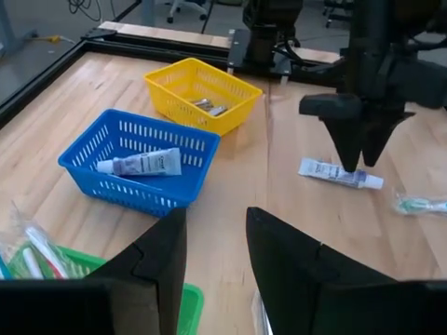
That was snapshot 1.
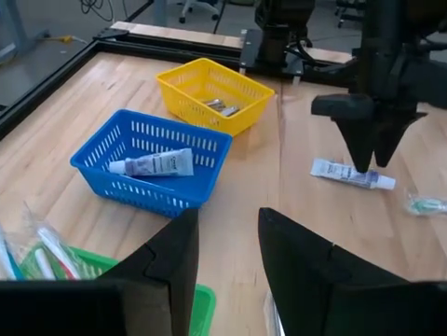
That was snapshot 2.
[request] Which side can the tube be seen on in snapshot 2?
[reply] right
